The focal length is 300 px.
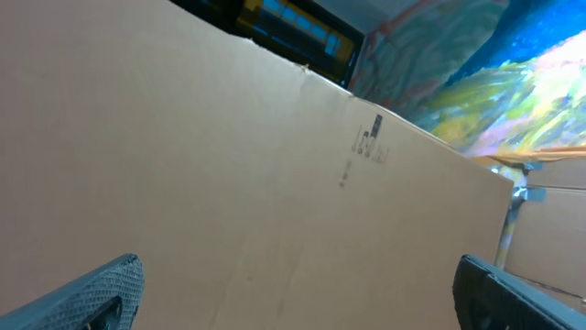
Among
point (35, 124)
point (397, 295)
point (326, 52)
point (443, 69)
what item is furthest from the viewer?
point (326, 52)

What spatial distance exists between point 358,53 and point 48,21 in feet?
8.66

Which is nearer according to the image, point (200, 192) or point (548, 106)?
point (200, 192)

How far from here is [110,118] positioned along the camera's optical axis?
595mm

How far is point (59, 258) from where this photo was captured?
55.6cm

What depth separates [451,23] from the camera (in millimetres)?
1818

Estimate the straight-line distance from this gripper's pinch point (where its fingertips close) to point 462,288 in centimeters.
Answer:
5.2

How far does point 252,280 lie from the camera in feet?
2.24

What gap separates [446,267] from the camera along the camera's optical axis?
0.90 metres

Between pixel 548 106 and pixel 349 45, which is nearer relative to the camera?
pixel 548 106

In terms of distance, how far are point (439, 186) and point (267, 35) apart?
7.092 ft

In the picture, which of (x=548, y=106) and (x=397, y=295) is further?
(x=548, y=106)

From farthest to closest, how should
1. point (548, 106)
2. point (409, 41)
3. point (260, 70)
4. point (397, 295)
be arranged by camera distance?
point (409, 41) → point (548, 106) → point (397, 295) → point (260, 70)

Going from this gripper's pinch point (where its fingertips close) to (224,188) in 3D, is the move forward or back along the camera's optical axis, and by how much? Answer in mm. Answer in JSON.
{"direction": "forward", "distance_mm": 572}

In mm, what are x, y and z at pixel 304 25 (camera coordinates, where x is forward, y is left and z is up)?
(2694, -92, 1275)

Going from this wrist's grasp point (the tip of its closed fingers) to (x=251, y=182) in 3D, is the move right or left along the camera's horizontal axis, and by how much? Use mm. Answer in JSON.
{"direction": "left", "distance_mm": 98}

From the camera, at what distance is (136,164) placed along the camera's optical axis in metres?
0.61

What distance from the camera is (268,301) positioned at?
2.279 feet

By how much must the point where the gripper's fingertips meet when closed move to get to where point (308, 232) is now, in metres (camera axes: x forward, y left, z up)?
(0.641, -0.035, -0.131)

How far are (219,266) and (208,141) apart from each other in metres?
0.28

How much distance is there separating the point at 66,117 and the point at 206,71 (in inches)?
11.33

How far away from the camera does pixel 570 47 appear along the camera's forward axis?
45.07 inches

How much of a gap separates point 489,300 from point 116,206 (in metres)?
0.66

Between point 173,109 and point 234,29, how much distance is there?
2112 mm

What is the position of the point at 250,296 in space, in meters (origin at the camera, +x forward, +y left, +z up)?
(0.680, 0.101, -0.300)

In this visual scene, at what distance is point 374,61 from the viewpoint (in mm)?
2481

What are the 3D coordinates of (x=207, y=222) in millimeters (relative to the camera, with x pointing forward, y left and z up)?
(652, 191, -124)
